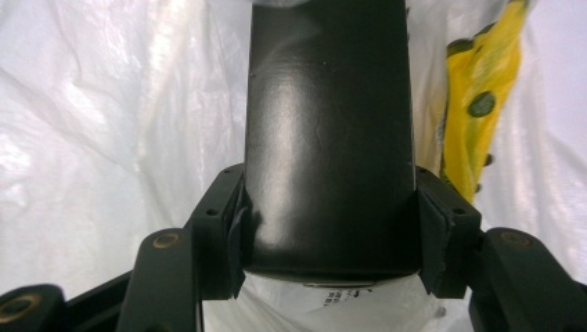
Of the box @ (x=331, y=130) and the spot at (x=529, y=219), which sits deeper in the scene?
the spot at (x=529, y=219)
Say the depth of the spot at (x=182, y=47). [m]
0.176 m
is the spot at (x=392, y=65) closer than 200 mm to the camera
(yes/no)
yes
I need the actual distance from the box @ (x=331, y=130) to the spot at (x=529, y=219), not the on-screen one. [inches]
5.3 in
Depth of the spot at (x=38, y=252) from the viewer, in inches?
6.3 in
